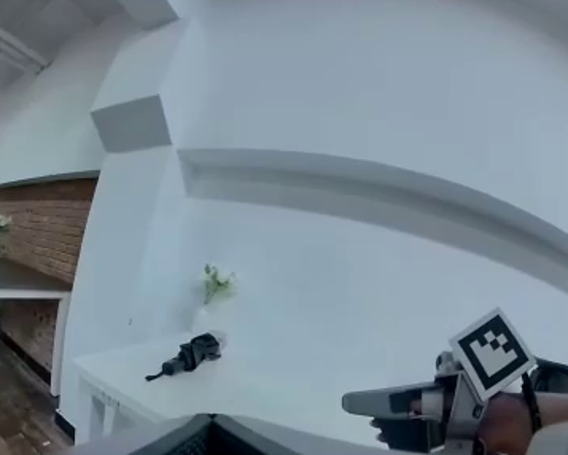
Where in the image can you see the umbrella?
(190, 355)

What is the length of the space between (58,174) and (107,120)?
2.205ft

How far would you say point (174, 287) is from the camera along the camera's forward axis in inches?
36.21

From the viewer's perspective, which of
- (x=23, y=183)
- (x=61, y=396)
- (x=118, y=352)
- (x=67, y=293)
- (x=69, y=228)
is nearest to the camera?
(x=118, y=352)

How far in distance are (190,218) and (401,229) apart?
0.837 meters

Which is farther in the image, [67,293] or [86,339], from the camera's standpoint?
[67,293]

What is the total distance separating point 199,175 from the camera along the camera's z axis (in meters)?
1.067

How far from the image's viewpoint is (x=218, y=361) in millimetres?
591

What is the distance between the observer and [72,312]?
0.750m

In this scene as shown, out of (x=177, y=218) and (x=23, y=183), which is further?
(x=23, y=183)

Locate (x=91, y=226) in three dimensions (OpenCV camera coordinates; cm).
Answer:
(-83.9, -5.2, 86.3)

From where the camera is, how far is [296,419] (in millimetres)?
397

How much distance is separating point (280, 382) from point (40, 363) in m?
1.681

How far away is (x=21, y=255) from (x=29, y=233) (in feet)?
0.656

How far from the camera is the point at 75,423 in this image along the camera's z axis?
22.77 inches

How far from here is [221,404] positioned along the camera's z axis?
1.198 feet

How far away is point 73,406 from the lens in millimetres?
608

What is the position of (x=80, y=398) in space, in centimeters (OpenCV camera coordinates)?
(-42.2, 35.2, 29.7)
